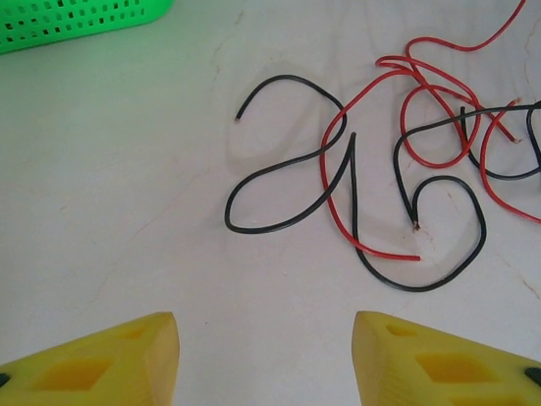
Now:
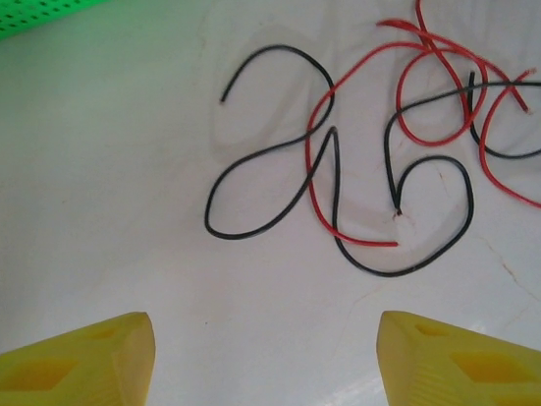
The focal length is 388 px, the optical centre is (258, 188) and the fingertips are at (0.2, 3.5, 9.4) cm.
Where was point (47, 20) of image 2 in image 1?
[66, 36]
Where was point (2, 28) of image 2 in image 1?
[20, 35]
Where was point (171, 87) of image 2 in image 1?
[186, 104]
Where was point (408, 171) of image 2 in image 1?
[420, 189]
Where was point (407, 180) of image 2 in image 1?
[420, 197]
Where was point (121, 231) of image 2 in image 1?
[128, 237]
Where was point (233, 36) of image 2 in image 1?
[245, 67]
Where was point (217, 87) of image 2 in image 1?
[231, 107]
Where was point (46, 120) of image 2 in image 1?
[53, 127]
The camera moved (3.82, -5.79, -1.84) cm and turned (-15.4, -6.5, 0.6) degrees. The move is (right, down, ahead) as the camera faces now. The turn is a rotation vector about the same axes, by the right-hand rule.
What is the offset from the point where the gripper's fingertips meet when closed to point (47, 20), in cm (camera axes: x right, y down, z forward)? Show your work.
Match in image 1: (66, 36)
Lens distortion: small
Without the rotation = (66, 36) rotated by (15.4, 6.5, -0.6) degrees = (91, -87)
Disparity in y = -87 - 20 = -107 px
Pixels from centre = -87 - 188 = -275 px
Depth = (focal length * move down - pixels from centre * move ahead) / disparity = (388 * (-5.79) - (-275) * (-1.84)) / (-107) = (-2246.52 - 506) / (-107) = -2752.52 / (-107) = 25.7 cm
Right of the camera ~ -14.2 cm
Down from the camera ~ -11.3 cm
Offset = (right, down, depth) - fingertips = (-14.2, -11.3, 25.7) - (0.2, 3.5, 9.4) = (-14.4, -14.8, 16.3) cm
Would the fingertips close on that exact spot? no
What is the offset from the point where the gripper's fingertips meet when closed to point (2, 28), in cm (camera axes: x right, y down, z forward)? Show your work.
Match in image 1: (20, 35)
Lens distortion: small
Without the rotation = (20, 35) rotated by (15.4, 6.5, -0.6) degrees = (44, -85)
Disparity in y = -85 - 28 = -113 px
Pixels from centre = -85 - 188 = -273 px
Depth = (focal length * move down - pixels from centre * move ahead) / disparity = (388 * (-5.79) - (-273) * (-1.84)) / (-113) = (-2246.52 - 502.32) / (-113) = -2748.84 / (-113) = 24.3 cm
Right of the camera ~ -16.3 cm
Down from the camera ~ -10.2 cm
Offset = (right, down, depth) - fingertips = (-16.3, -10.2, 24.3) - (0.2, 3.5, 9.4) = (-16.5, -13.7, 14.9) cm
Would the fingertips close on that exact spot? no
